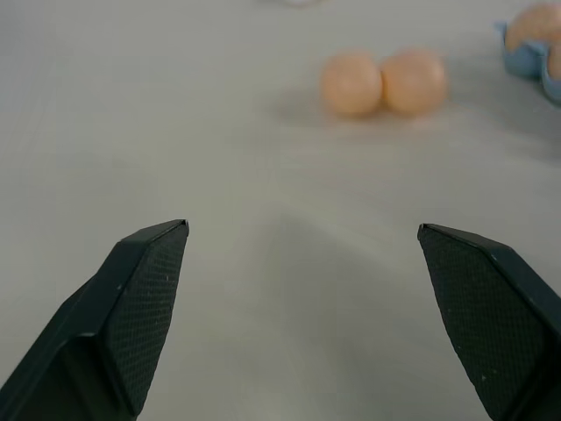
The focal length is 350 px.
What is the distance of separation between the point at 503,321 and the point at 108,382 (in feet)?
0.242

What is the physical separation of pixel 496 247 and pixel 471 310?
1.5 cm

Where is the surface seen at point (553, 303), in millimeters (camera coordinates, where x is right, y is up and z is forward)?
(49, -16, 61)

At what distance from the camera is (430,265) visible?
97mm

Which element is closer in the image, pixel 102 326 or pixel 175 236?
pixel 102 326

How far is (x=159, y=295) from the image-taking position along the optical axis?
78mm

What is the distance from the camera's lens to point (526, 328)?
0.061 metres

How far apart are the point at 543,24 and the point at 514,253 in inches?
9.10

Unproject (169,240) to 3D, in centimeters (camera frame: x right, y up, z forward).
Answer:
(-2.8, -0.7, 8.7)

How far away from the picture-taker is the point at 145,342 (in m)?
0.070

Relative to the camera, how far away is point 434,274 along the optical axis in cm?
9.4

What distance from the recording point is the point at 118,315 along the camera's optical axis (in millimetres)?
60

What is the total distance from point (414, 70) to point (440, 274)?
151mm

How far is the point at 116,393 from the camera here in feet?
0.201

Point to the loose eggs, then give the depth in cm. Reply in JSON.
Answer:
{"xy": [351, 85], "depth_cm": 20.4}

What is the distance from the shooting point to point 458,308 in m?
0.081

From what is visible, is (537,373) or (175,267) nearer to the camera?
(537,373)
